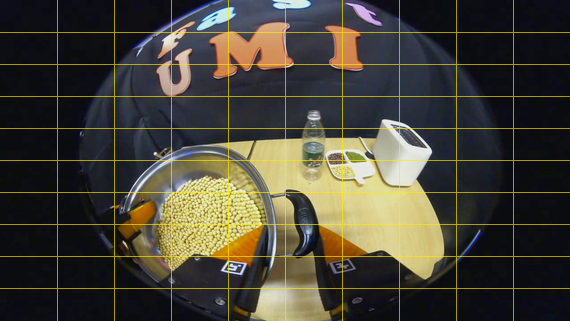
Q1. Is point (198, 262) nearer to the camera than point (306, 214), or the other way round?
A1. point (198, 262)

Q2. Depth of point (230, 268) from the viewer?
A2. 6.8 cm

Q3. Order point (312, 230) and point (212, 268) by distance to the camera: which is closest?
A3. point (212, 268)

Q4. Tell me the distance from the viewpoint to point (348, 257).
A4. 7.9 cm

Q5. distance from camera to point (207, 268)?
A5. 6.4 cm

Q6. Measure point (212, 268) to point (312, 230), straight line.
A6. 9.3 cm

